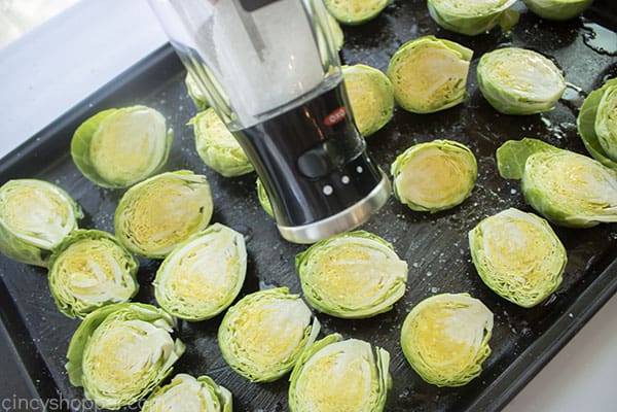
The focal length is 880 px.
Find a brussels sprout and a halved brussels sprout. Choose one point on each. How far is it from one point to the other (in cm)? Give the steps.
Brussels sprout: pixel (122, 353), depth ≈ 31.2 cm
Halved brussels sprout: pixel (352, 275), depth ≈ 31.5 cm
Gap in the image plane ≈ 8.6 cm
Depth gap = 31.5 - 31.2 = 0.3 cm
Total distance = sqrt(gap in the image plane^2 + depth gap^2) = sqrt(8.6^2 + 0.3^2) = 8.6 cm
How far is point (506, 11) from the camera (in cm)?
36.0
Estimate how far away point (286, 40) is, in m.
0.258
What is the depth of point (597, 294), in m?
0.296
